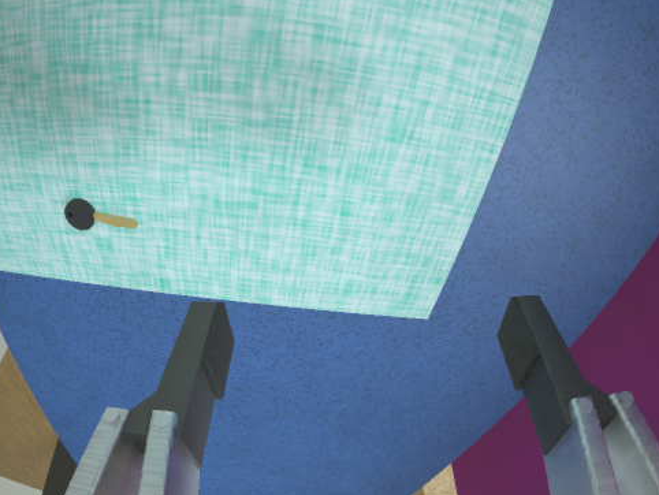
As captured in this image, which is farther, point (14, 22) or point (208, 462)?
point (208, 462)

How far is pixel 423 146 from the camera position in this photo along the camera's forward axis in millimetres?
205

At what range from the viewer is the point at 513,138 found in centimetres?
20.2

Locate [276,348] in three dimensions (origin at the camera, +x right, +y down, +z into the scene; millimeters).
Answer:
(-40, 75, 301)

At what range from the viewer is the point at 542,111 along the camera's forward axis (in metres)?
0.191

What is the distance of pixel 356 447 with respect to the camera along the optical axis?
0.414m

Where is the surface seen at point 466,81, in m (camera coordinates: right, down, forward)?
(0.066, -0.082, 0.183)

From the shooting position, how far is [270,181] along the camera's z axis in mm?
215

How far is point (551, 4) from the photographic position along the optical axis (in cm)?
15.5

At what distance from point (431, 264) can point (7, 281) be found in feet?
1.032

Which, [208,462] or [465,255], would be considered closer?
[465,255]

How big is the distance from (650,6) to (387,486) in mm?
589

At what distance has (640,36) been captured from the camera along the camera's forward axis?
6.25 inches

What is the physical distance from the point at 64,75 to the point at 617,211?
1.112 feet

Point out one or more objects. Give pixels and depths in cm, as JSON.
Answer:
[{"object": "key", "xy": [89, 216], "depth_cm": 21.8}]

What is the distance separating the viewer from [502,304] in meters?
0.279

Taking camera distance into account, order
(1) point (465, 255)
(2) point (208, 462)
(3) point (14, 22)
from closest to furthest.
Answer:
1. (3) point (14, 22)
2. (1) point (465, 255)
3. (2) point (208, 462)

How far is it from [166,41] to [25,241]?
0.172m
